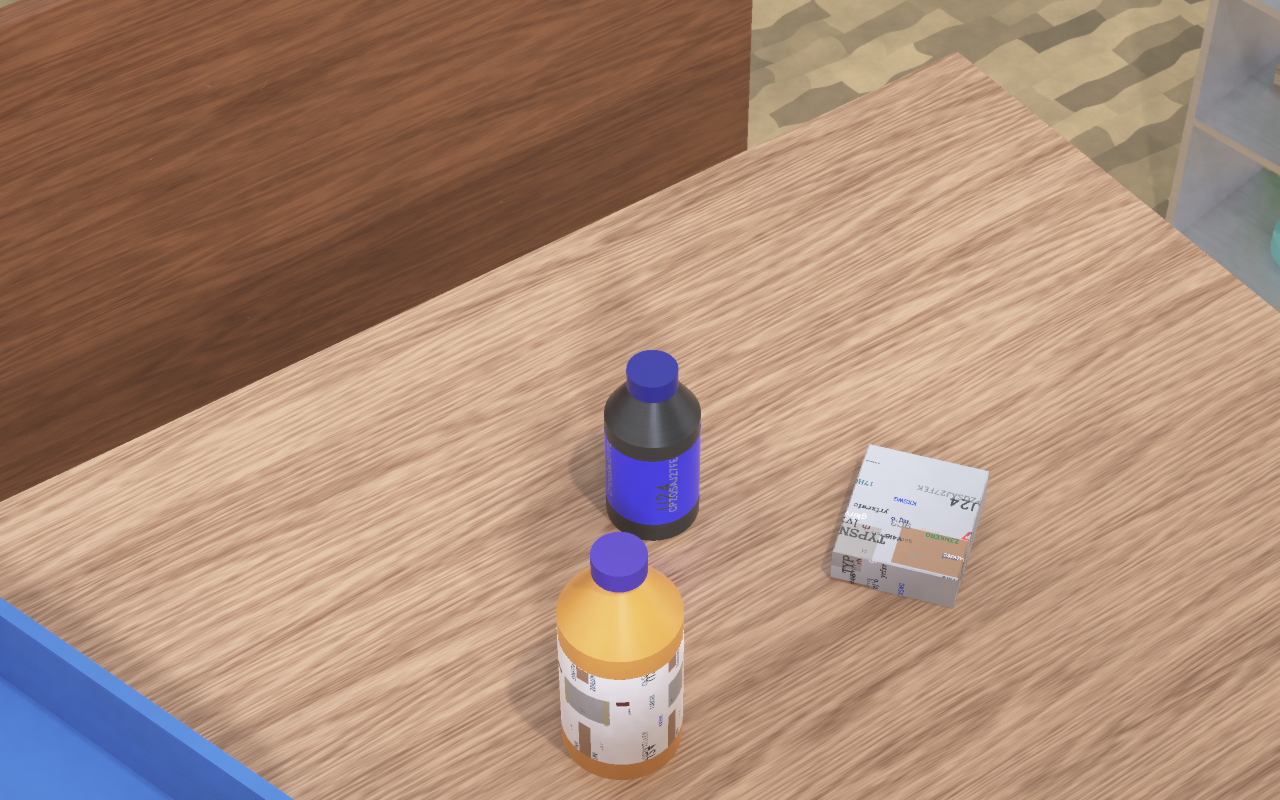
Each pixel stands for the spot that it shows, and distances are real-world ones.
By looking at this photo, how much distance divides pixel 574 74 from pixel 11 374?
49.9 centimetres

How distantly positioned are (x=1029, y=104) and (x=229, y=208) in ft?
5.21

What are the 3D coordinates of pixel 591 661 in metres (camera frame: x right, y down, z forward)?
(-0.025, 0.137, 1.287)

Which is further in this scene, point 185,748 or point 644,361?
point 644,361

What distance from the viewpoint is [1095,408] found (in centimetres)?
154.9

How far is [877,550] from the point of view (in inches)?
56.56

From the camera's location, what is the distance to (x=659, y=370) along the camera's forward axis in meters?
1.41

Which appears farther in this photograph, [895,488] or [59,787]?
[895,488]

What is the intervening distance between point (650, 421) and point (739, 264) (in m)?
0.26

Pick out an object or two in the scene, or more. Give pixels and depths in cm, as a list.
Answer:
- bottle [652,450]: 141.8 cm

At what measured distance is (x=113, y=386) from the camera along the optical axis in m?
1.88

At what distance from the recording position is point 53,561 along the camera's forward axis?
1469 millimetres

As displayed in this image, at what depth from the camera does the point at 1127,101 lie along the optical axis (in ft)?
10.44

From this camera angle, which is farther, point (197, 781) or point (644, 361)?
point (644, 361)

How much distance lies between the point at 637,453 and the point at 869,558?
0.488ft

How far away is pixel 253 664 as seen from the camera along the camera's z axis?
1.42 metres

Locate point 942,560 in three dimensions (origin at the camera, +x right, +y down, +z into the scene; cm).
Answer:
(17.6, 9.3, 143.1)

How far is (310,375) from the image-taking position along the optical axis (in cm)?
157.2
